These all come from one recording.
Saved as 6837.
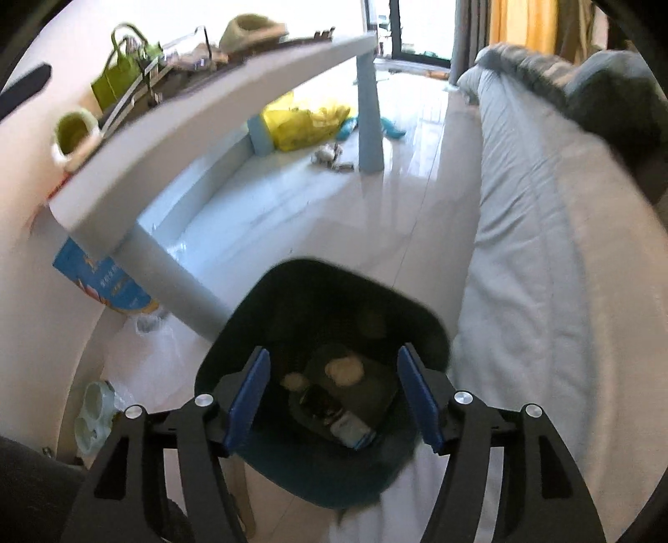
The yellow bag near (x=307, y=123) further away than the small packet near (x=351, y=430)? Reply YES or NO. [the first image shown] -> YES.
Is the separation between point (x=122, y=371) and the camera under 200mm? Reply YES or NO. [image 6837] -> NO.
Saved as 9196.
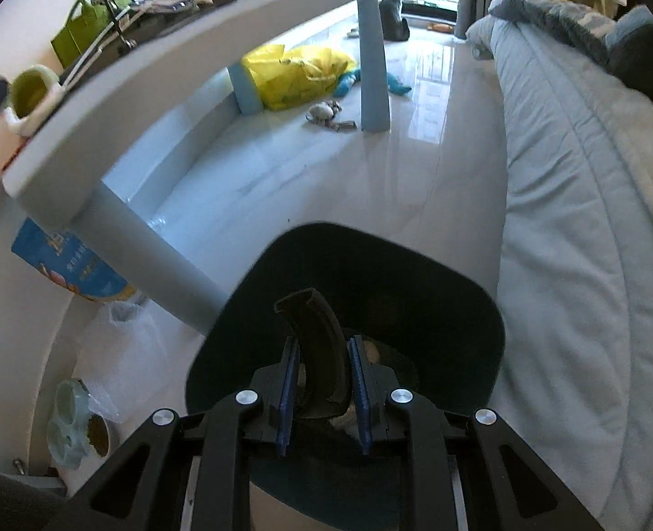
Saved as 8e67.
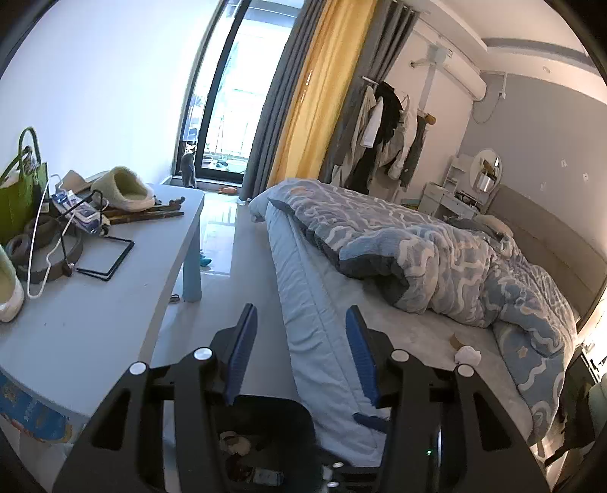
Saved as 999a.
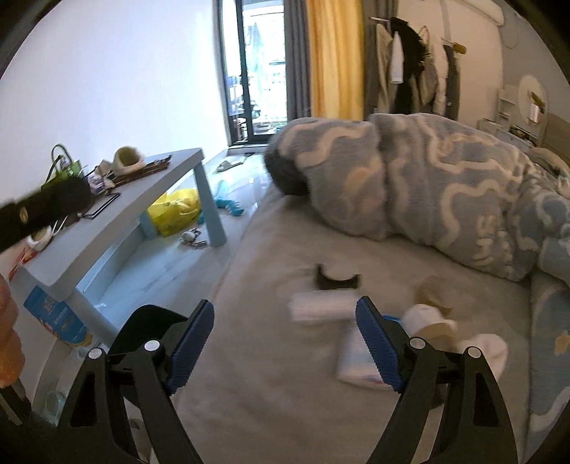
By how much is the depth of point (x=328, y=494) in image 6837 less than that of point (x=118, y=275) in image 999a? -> 704mm.
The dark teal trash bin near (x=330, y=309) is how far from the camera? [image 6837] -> Roughly 371mm.
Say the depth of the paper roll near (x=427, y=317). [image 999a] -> Roughly 159mm.
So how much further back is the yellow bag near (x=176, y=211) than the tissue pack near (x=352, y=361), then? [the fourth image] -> Roughly 927mm.
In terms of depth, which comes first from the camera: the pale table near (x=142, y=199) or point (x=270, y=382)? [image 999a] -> Point (x=270, y=382).
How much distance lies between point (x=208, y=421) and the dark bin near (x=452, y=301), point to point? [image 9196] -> Roughly 218mm.
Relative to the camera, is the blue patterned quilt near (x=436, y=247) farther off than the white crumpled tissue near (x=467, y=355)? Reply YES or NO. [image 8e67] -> YES.
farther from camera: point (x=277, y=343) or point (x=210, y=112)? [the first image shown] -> Point (x=277, y=343).
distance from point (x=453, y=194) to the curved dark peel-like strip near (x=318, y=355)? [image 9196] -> Roughly 605mm.
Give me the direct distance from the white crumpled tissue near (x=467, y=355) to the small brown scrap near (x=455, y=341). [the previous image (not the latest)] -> Roughly 67mm.
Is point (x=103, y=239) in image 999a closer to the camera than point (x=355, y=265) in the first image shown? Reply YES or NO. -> YES.
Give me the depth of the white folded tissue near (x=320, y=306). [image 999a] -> Roughly 185mm.
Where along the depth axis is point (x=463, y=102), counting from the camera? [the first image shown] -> Roughly 1060mm.
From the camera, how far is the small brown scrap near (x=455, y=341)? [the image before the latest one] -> Roughly 415mm.
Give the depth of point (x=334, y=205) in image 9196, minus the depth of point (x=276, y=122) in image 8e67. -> -1043mm.
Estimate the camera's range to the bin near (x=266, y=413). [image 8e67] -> Roughly 415mm.
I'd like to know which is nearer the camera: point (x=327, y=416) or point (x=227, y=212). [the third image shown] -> Point (x=327, y=416).
